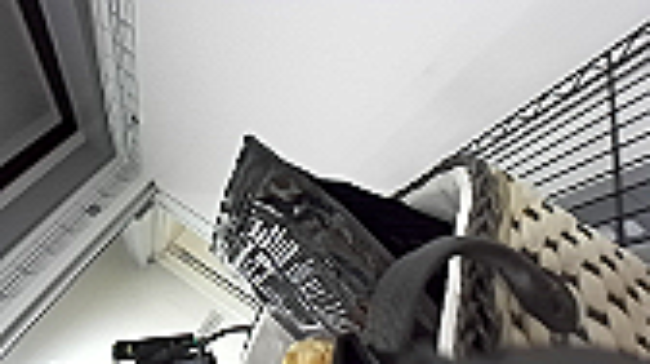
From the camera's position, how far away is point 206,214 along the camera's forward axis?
1.46 metres

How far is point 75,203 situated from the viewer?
1.29 m

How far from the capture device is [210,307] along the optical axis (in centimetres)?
244.1

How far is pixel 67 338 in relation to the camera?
2100 millimetres

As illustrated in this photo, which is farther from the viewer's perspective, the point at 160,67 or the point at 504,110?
the point at 160,67

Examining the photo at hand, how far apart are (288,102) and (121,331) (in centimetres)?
219.3

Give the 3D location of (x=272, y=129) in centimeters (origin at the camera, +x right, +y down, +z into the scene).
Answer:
(-11.2, -14.4, 88.2)

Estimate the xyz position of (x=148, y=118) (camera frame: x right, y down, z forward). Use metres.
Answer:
(-0.551, -0.221, 1.115)

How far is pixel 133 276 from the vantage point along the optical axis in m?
2.35

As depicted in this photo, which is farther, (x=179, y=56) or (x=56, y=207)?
(x=56, y=207)

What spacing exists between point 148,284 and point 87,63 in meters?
1.82

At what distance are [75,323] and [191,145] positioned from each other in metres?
1.83

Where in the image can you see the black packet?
(292,253)

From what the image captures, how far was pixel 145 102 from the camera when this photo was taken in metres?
1.06

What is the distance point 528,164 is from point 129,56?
1.01 m

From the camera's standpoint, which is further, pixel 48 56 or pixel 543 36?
pixel 48 56

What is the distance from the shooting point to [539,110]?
1.703 feet

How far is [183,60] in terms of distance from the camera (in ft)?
2.79
